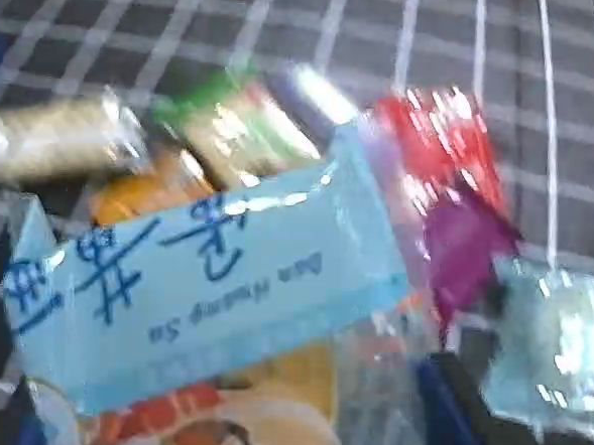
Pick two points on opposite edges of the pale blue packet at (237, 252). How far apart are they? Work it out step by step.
True size ≈ 6.9 cm
Opposite edges: (10, 325), (386, 205)
Size in the image = sqrt((386 - 10)^2 + (325 - 205)^2) = 395 px
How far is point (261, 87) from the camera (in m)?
0.354
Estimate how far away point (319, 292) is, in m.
0.102
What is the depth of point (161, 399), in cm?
9.3
